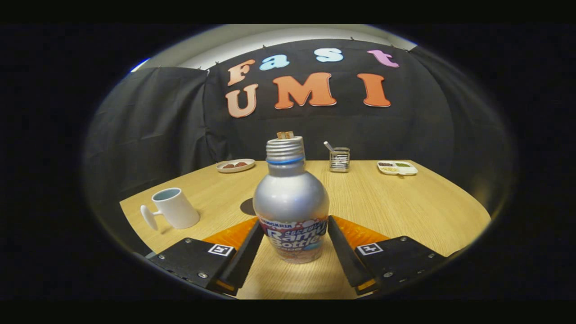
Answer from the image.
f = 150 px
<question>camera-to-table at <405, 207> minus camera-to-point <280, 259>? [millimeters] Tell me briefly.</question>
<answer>Around 79 millimetres, I think.</answer>
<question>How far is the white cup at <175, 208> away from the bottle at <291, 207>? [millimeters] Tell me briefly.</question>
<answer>I get 252 millimetres.</answer>
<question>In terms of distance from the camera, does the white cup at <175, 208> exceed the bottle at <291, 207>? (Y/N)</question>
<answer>Y</answer>
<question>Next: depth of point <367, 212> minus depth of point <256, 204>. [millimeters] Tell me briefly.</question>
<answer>Estimated 141 millimetres.</answer>
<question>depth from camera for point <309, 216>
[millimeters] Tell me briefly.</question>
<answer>113 millimetres, roughly.</answer>
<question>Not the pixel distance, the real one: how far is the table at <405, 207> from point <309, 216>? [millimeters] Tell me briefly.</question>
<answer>The distance is about 273 millimetres.</answer>
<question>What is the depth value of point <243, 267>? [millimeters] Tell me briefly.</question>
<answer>The camera is 76 millimetres from point <243, 267>.</answer>
